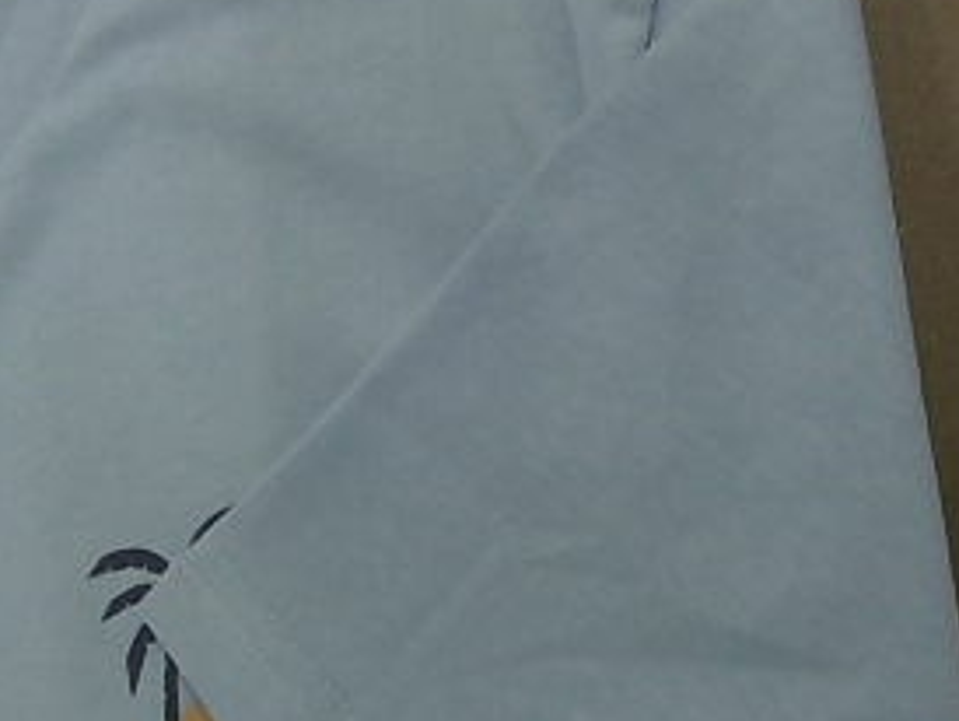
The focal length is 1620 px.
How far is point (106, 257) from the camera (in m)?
0.348
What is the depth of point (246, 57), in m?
0.349
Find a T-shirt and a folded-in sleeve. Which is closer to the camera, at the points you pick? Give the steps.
T-shirt: at (204, 610), depth ≈ 31.1 cm
Folded-in sleeve: at (575, 638), depth ≈ 28.2 cm
Comparison: 28.2 < 31.1
Closer to the camera: folded-in sleeve
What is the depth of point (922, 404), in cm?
27.2
